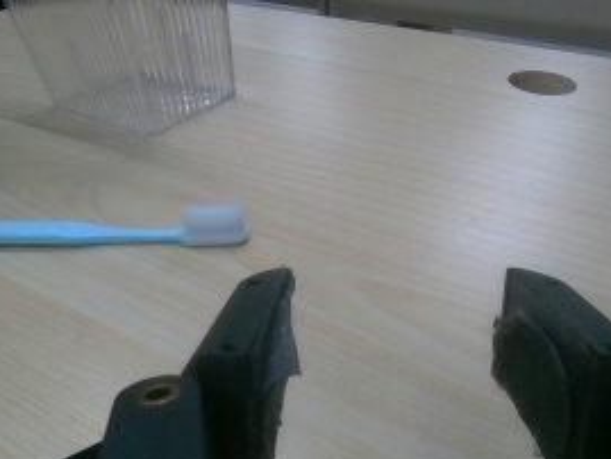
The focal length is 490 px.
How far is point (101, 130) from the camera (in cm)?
30.3
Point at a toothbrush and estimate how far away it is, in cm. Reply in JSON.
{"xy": [212, 228], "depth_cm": 22.1}
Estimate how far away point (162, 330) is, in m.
0.186
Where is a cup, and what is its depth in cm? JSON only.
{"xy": [130, 55], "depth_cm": 26.1}
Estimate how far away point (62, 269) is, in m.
0.210
